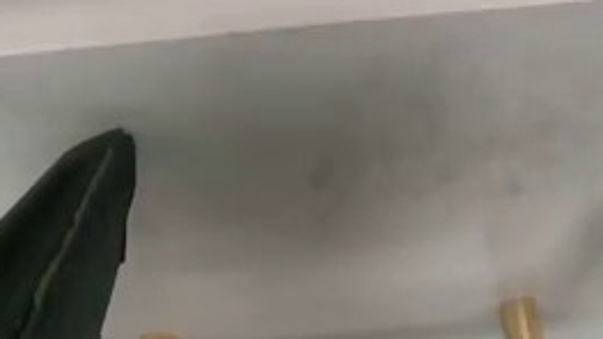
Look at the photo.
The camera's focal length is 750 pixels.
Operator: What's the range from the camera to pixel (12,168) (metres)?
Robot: ~0.151m
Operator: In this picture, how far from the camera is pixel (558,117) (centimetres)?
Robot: ~14.1cm
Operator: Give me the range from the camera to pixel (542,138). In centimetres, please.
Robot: ~14.6cm
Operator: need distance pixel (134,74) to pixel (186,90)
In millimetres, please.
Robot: ~9mm
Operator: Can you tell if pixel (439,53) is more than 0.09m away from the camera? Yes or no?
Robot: yes
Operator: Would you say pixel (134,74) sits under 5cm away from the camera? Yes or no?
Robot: no
